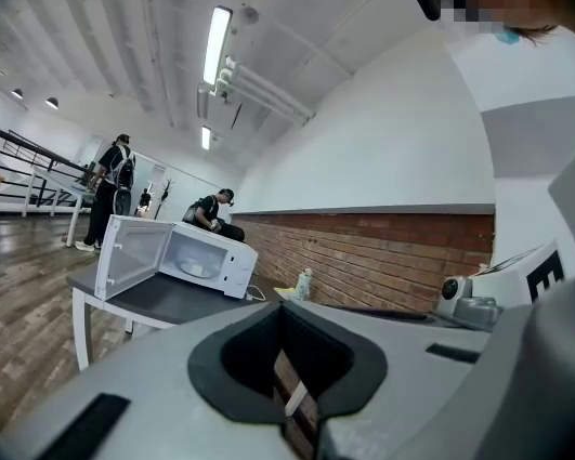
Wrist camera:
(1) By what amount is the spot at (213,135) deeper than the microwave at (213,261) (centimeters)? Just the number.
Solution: 237.6
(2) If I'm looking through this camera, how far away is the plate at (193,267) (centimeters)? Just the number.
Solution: 71.5
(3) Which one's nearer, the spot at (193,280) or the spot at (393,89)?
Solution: spot at (193,280)
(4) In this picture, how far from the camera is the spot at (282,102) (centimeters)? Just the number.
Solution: 178.4
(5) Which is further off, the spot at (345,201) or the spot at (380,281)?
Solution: spot at (345,201)
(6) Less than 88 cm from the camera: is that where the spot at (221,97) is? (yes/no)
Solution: No.
